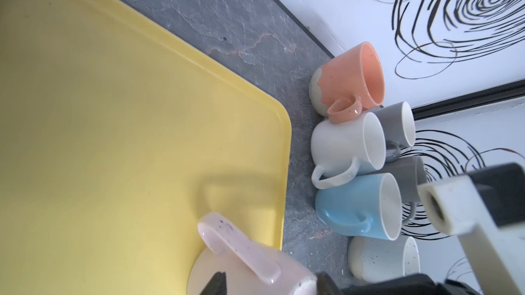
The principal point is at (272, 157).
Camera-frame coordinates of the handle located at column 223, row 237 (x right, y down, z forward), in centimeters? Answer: (-3.7, 5.3, 15.7)
